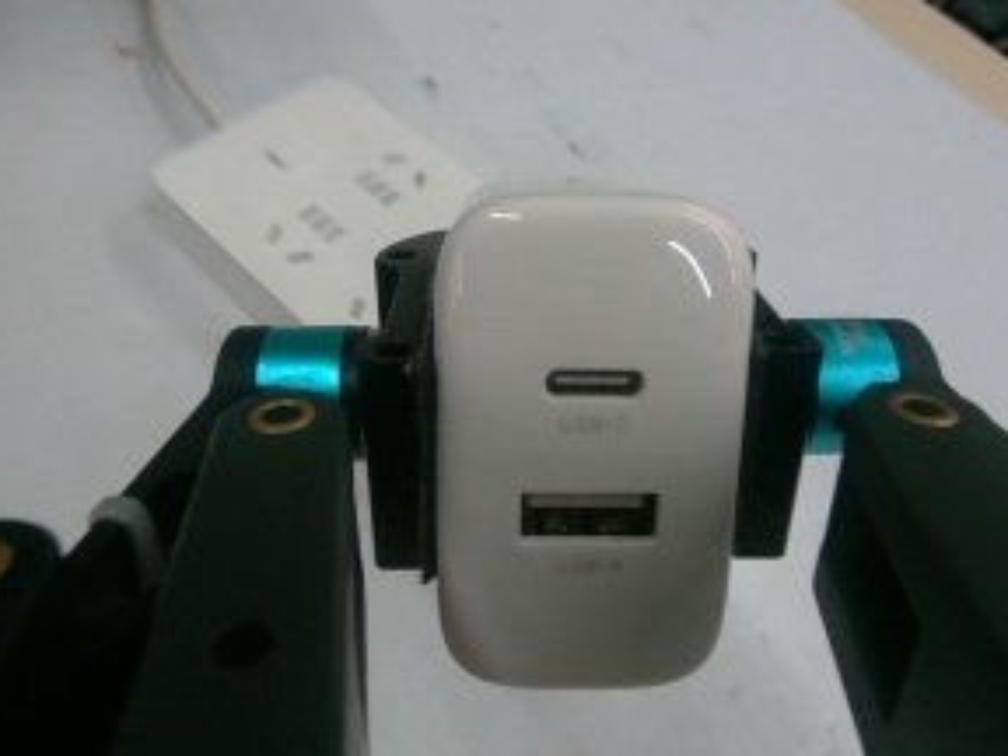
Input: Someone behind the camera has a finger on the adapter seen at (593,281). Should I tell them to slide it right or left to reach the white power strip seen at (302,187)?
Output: left
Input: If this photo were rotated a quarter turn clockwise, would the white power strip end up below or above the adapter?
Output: above
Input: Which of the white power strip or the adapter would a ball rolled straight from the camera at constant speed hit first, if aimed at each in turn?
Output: the adapter
